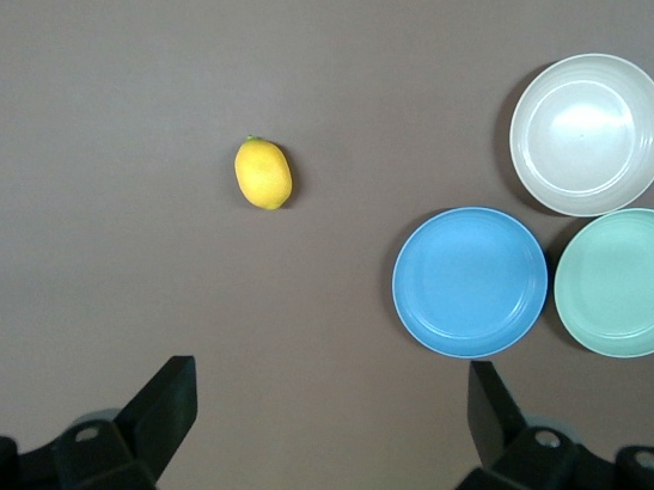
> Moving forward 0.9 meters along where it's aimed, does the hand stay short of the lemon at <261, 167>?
no
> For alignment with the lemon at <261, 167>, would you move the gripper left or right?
left
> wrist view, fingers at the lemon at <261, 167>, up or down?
up
